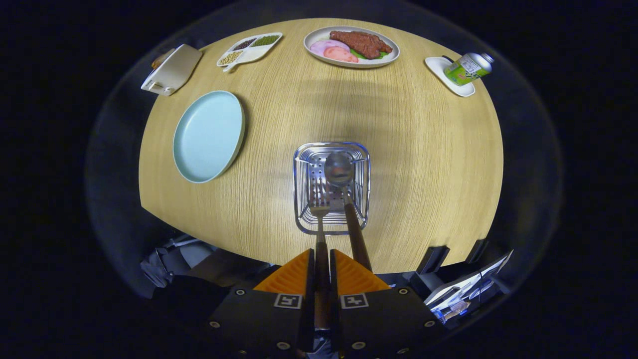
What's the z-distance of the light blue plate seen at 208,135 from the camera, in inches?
10.2 in
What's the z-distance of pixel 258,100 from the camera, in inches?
9.9 in
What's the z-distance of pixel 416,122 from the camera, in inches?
9.1 in
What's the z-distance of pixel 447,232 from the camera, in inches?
9.9 in
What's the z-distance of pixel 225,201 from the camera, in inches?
11.2 in
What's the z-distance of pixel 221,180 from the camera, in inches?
11.0 in
